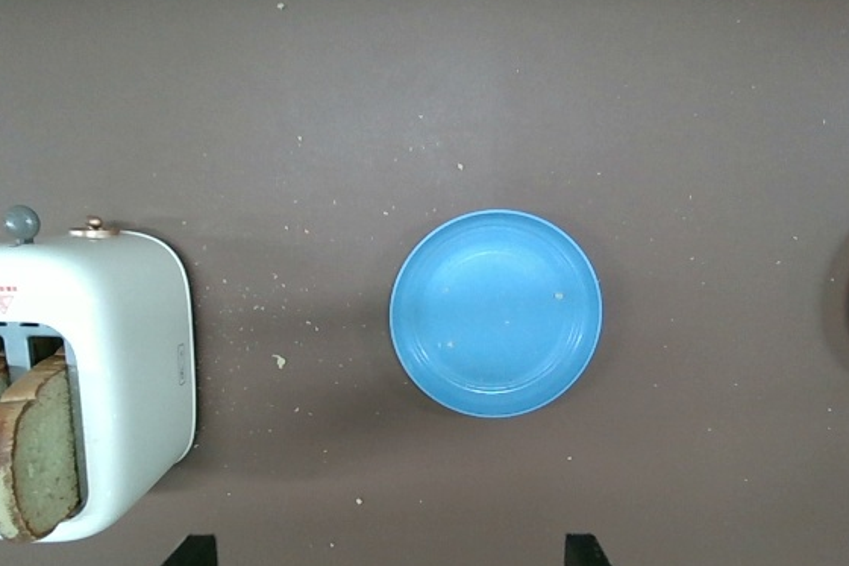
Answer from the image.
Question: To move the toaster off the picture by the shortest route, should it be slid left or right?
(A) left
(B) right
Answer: (A)

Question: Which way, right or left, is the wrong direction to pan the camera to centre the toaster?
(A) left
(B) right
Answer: (B)

